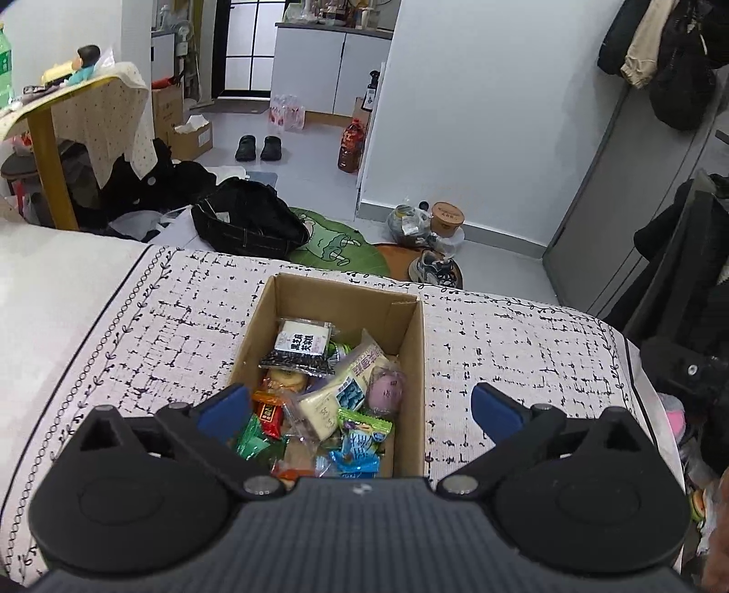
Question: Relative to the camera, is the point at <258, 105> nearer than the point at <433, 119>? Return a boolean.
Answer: false

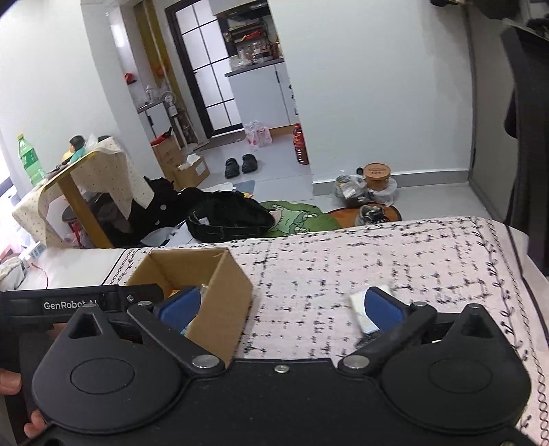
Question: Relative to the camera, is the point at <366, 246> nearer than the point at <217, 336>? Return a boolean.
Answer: false

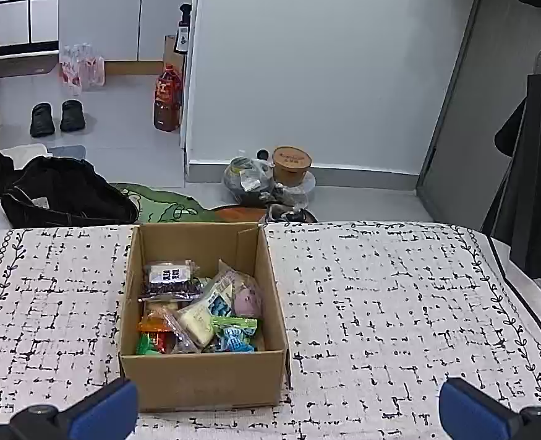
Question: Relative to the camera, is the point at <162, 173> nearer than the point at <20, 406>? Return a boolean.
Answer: false

